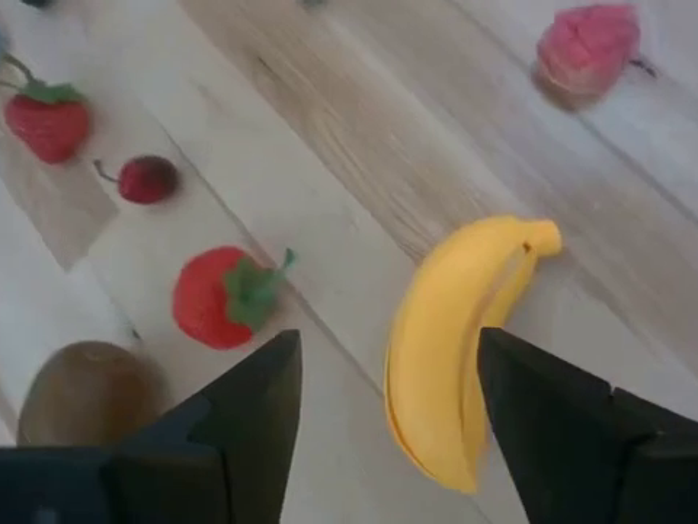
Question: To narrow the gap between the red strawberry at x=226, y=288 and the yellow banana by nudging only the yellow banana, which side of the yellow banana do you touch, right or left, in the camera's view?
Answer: right

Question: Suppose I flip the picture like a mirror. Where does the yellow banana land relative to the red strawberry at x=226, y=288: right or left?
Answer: left

